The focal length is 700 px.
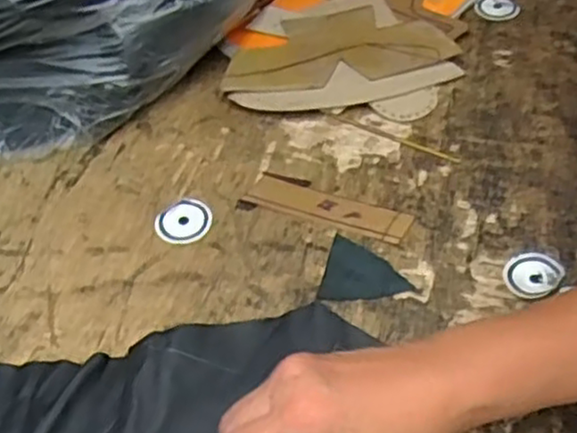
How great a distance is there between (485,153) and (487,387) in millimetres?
241

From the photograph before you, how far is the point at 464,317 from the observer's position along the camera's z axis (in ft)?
1.417

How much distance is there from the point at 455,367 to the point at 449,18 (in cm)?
37.2

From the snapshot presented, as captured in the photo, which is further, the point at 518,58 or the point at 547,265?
the point at 518,58

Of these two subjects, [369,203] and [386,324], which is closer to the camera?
[386,324]

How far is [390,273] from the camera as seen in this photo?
45.3cm

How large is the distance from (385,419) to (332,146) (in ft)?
0.869

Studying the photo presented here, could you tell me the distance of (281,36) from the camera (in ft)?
1.937

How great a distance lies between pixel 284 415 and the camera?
11.83 inches

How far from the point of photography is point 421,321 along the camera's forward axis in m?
0.432

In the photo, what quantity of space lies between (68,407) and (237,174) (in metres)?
0.207

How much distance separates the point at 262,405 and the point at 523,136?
1.044 ft

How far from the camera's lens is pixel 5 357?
42.9cm

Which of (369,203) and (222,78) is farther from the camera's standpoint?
(222,78)

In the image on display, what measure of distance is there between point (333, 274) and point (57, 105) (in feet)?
0.804

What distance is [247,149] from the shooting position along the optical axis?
535mm

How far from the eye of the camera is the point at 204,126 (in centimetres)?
55.3

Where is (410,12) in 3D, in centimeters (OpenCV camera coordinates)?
(10.7, -17.8, 61.4)

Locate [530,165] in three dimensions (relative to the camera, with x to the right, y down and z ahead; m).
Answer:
(0.175, -0.037, 0.508)

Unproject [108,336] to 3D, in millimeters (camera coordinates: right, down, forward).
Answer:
(-112, 75, 434)

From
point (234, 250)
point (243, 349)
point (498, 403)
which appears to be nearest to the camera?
point (498, 403)

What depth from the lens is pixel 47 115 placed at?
0.534 meters

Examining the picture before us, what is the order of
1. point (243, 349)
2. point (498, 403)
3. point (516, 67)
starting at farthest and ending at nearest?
point (516, 67) → point (243, 349) → point (498, 403)
